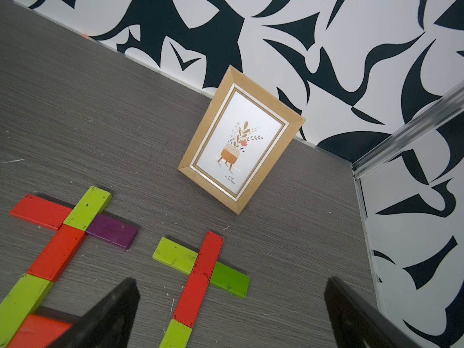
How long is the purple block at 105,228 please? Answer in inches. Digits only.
2.4
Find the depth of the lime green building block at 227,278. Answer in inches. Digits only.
11.6
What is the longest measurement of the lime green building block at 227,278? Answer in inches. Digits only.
2.3
